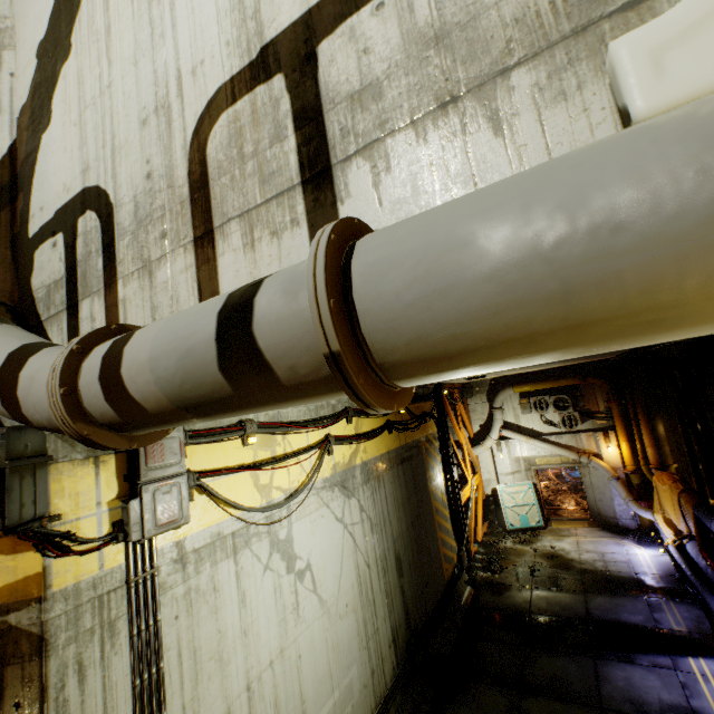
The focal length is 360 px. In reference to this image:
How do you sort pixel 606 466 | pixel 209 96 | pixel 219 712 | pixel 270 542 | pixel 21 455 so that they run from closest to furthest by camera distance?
pixel 209 96, pixel 21 455, pixel 219 712, pixel 270 542, pixel 606 466

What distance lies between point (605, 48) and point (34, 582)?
507cm

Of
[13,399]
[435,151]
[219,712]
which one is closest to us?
[435,151]

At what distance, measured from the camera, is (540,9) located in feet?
4.35

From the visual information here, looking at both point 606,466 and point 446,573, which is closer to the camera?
point 446,573

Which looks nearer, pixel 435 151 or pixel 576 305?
pixel 576 305

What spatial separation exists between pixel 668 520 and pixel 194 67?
17783mm

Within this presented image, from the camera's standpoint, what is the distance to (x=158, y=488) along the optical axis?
3895 mm

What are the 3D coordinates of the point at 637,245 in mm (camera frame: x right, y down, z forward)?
(532, -211, 677)

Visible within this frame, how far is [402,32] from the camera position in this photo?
63.0 inches

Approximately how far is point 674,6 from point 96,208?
3.51 meters

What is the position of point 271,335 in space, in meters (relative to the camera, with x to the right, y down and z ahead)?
(-0.26, -0.07, 1.10)

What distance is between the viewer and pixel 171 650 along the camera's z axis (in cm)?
385

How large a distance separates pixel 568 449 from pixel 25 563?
18.2 meters

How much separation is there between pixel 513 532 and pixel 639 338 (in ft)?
61.2

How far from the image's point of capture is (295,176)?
6.08 ft

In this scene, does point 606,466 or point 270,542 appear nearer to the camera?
point 270,542

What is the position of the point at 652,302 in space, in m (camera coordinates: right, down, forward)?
(0.59, -0.11, 0.71)

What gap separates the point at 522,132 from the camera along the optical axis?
1331 mm

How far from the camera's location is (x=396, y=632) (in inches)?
313

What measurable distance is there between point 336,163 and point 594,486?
19146 mm

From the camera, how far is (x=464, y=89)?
145 centimetres

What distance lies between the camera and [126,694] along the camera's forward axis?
3430 millimetres
